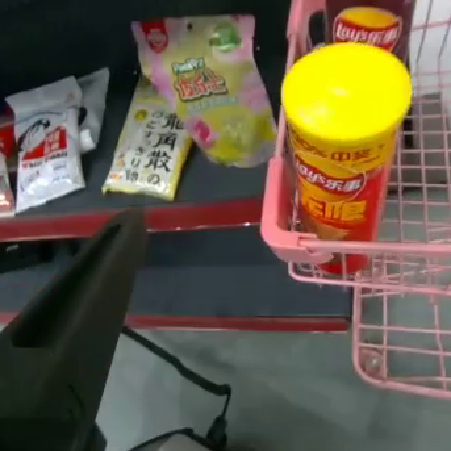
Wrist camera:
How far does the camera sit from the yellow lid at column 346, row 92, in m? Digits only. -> 0.218
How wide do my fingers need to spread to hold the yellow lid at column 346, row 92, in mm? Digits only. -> 66
